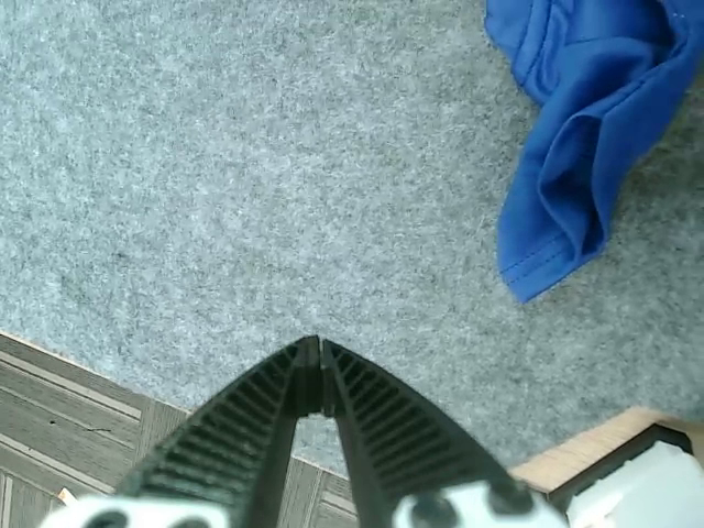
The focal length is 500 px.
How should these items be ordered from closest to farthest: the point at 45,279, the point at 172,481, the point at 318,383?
the point at 172,481
the point at 318,383
the point at 45,279

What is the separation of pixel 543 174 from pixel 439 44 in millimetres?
76

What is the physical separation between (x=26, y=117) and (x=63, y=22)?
2.25 inches

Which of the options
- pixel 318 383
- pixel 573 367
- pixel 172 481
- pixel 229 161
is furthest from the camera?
pixel 229 161

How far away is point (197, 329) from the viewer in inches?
10.83

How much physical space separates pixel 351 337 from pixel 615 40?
16.5 centimetres

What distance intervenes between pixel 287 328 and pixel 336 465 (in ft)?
0.256

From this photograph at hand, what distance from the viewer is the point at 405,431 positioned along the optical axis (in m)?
0.096

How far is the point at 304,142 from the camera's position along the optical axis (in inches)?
9.42

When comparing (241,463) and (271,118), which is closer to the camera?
(241,463)

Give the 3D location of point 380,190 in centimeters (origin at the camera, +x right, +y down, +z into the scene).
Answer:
(1.4, -3.5, 23.3)

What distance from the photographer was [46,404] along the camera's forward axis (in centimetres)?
115.3

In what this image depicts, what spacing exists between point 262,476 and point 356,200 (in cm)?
16.6

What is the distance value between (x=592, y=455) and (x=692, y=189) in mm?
126

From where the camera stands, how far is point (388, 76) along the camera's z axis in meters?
0.223

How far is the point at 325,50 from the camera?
229mm

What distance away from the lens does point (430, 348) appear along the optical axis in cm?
24.0

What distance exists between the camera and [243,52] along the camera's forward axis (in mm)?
240

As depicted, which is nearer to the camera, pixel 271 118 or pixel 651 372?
pixel 651 372

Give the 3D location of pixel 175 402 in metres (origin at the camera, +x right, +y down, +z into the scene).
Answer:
(-0.100, 0.079, 0.286)

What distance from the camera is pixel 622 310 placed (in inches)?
8.32

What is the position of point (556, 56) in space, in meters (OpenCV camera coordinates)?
(0.076, -0.077, 0.184)

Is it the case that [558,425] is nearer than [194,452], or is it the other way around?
[194,452]
